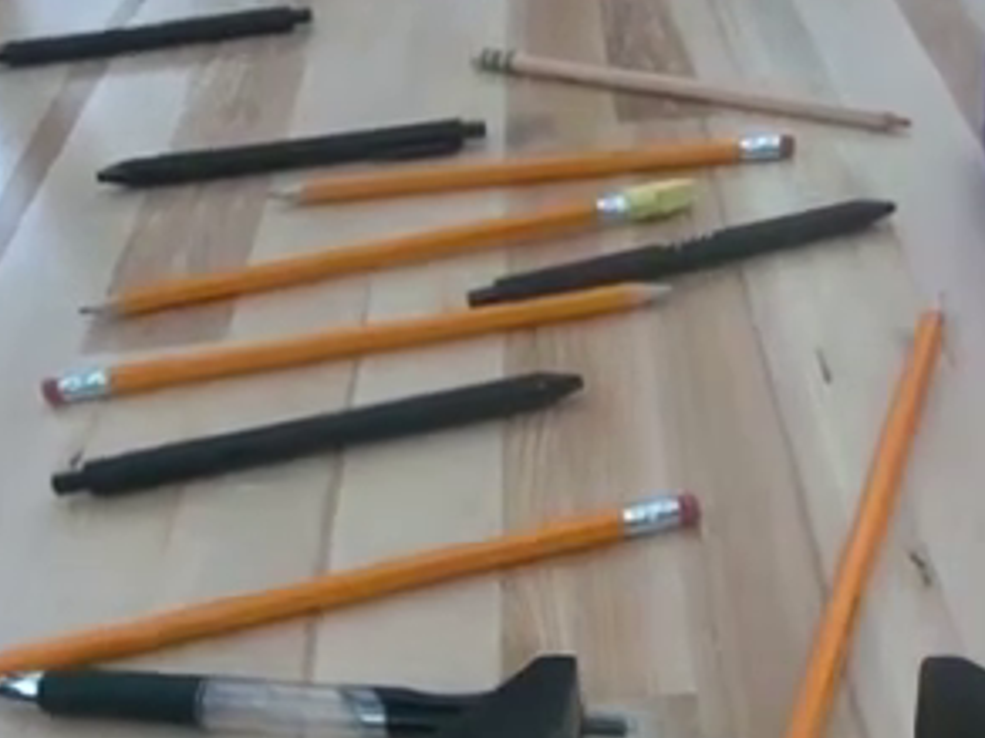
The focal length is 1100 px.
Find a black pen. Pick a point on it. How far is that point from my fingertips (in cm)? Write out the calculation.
Where the fingertips would meet: at (756, 696), depth ~ 10.9 cm
Black pen: at (264, 446), depth ~ 29.6 cm
Ahead = object depth - fingertip depth = 29.6 - 10.9 = 18.7 cm
Right of the fingertips ~ -11.4 cm
Down from the fingertips ~ -3.6 cm
Straight-line distance = sqrt(ahead**2 + right**2 + down**2) = sqrt(18.7**2 + (-11.4)**2 + (-3.6)**2) = 22.2 cm
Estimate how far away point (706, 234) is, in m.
0.354
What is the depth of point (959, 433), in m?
0.295
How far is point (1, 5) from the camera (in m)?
0.529
